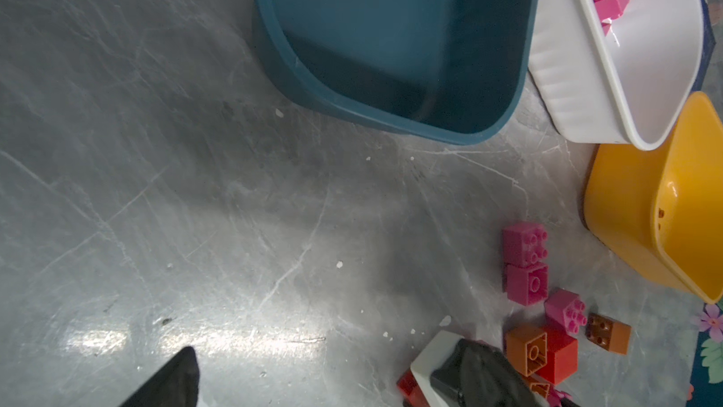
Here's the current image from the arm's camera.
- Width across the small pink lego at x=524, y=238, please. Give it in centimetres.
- 3.6 cm
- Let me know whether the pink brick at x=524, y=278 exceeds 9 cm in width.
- No
